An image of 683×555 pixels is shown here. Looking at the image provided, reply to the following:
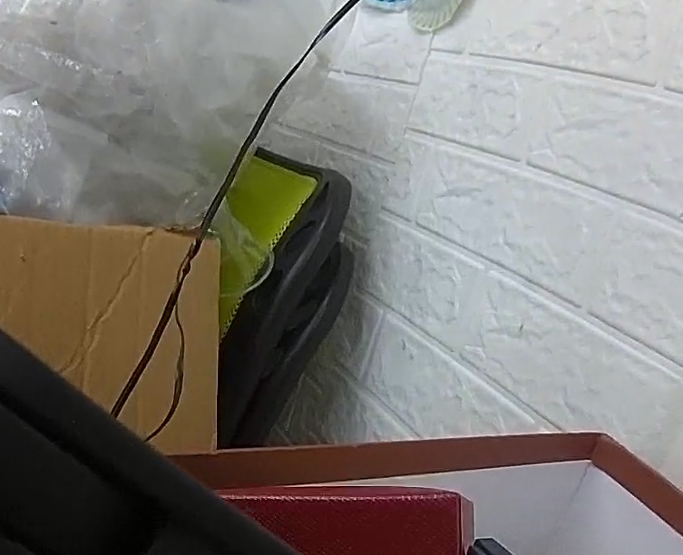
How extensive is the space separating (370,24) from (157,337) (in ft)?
1.306

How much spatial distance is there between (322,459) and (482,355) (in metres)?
0.248

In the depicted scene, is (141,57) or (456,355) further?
(456,355)

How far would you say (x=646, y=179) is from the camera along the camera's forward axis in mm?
380

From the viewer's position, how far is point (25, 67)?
0.432m

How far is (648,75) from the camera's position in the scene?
384 mm

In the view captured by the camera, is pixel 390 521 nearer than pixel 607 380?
Yes

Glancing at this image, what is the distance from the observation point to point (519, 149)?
1.557ft

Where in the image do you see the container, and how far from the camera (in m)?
[649, 518], 0.311 m

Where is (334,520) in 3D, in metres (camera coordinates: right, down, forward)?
(-0.001, 0.048, 0.128)

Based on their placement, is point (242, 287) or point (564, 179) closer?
point (564, 179)

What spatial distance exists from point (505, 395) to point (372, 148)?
282 mm

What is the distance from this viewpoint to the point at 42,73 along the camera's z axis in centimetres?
43.6

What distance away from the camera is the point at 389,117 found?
61.3 centimetres

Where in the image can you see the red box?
[368,540]

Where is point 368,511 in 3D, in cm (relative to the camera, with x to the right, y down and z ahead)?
(0.6, 4.6, 12.8)

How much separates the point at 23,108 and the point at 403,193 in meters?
0.317

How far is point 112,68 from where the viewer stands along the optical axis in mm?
453

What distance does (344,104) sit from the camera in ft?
2.242
